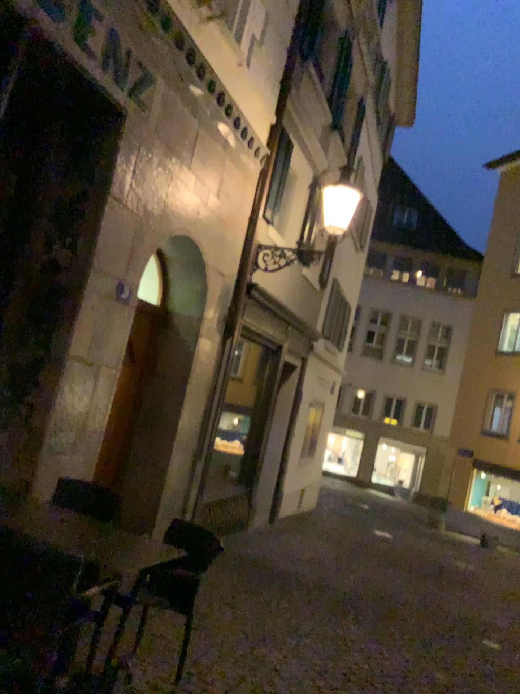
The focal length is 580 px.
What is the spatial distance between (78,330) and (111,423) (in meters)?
0.98

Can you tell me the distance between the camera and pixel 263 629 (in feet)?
14.1

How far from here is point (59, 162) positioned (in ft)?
14.4

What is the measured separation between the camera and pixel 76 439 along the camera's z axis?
445 cm

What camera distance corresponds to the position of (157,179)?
490 centimetres

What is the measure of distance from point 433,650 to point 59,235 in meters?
4.19

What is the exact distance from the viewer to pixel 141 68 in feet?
14.5

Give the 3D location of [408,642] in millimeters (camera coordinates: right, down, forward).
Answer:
(1159, 2342, 4480)

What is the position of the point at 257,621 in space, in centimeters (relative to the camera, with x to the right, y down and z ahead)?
(-1, 218, 449)

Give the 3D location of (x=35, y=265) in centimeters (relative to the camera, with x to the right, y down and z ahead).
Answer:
(-166, -55, 428)

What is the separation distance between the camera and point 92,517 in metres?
3.68

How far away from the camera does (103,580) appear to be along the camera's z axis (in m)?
2.83

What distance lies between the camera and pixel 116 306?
465 centimetres

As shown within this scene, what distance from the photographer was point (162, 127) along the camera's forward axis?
482 cm
